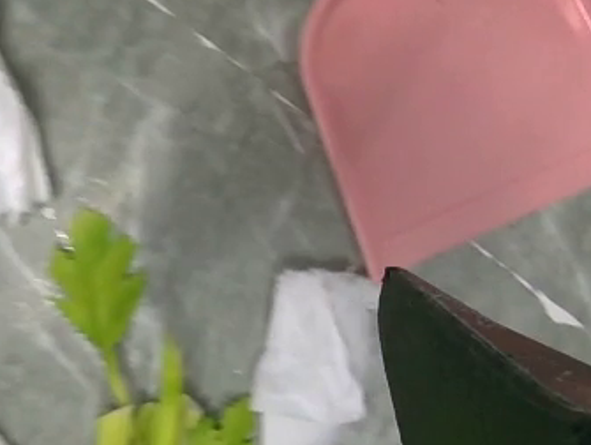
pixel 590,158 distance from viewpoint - 12.5 inches
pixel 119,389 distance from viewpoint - 11.2 inches
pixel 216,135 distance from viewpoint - 11.7 inches
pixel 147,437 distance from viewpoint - 11.1 inches
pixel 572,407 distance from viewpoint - 3.2 inches
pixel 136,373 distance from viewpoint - 11.8 inches
